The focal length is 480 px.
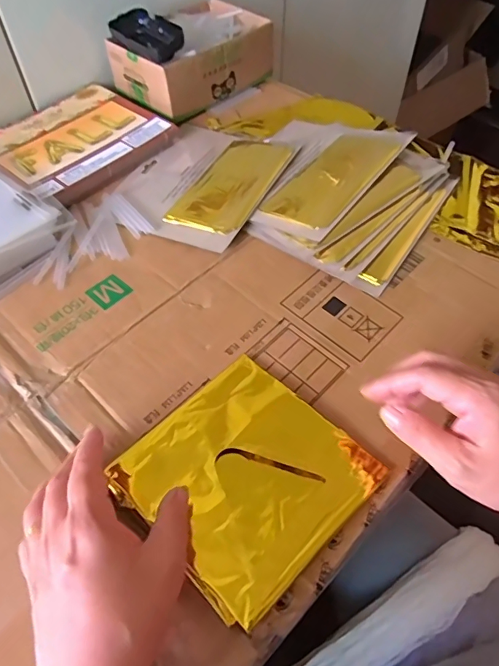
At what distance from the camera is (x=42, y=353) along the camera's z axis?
408mm

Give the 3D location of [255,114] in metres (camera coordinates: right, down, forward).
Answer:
(0.008, -0.282, 0.620)

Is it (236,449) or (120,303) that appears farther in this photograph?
(120,303)

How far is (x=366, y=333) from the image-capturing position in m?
0.422

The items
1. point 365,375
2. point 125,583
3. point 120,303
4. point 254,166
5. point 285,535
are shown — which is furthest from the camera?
point 254,166

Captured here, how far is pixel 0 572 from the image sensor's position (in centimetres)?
31.0

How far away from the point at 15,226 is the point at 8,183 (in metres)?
0.081

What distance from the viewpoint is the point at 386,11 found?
1.303m

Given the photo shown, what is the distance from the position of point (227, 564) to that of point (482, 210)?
43.5cm

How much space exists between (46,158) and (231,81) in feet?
0.858

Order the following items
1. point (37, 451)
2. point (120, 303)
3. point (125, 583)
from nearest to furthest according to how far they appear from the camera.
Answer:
point (125, 583) → point (37, 451) → point (120, 303)

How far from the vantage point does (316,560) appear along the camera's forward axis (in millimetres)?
318

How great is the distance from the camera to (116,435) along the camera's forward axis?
36.5cm

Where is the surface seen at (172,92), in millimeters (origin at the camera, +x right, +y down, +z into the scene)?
(-93, -292, 585)

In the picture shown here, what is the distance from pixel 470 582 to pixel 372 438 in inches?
8.29

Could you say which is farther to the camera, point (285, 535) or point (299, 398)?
point (299, 398)

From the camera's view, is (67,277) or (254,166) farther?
(254,166)

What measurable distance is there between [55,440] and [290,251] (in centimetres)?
26.4

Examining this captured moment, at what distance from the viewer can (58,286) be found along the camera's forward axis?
0.453 m

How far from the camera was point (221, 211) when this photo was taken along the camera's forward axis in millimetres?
491

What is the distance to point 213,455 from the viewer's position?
1.127 feet

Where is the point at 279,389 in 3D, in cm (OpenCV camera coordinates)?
(2.4, 4.5, 38.0)

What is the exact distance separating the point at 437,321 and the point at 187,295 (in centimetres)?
22.6
